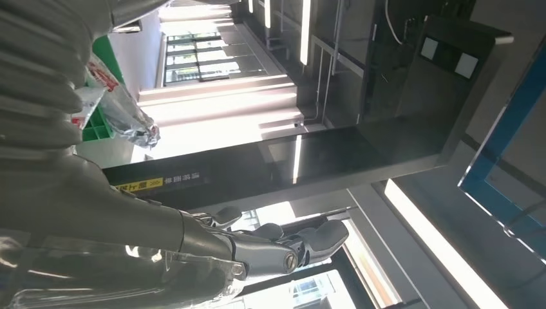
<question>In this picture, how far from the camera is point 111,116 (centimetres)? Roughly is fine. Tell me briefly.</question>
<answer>I'd say 61 cm.</answer>
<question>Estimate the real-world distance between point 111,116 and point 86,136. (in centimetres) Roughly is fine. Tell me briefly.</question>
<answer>Approximately 8 cm.</answer>
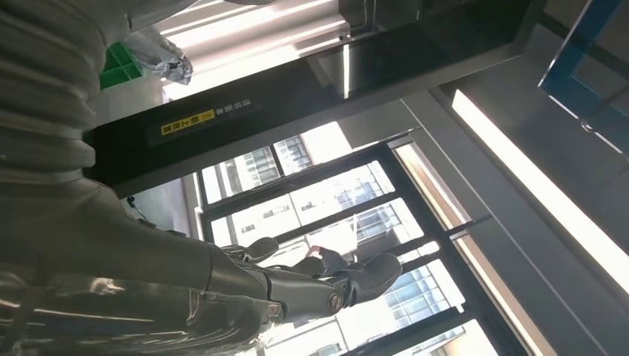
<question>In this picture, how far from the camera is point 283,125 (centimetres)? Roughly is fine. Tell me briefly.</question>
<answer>I'd say 50 cm.</answer>
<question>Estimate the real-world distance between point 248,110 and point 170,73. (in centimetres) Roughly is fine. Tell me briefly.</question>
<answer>Approximately 27 cm.</answer>
